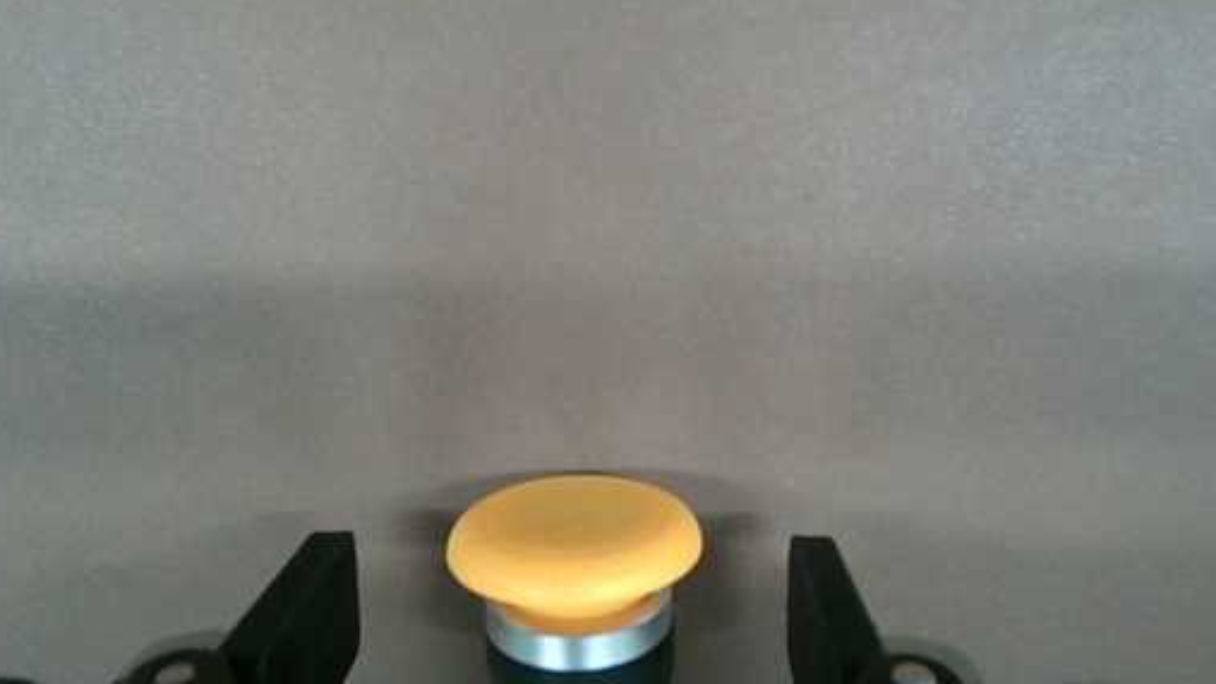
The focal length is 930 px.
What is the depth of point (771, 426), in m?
0.164
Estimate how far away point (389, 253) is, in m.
0.162
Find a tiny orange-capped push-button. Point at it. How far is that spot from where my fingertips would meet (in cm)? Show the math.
Where the fingertips would meet: pixel (570, 604), depth ≈ 16.4 cm
Tiny orange-capped push-button: pixel (569, 553), depth ≈ 13.3 cm
Forward = object depth - fingertip depth = 13.3 - 16.4 = -3.1 cm
Right of the fingertips ≈ 0.2 cm
Down from the fingertips ≈ -1.9 cm
Distance = √(forward² + right² + down²) = √((-3.1)² + 0.2² + (-1.9)²) = 3.6 cm
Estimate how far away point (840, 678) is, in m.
0.118
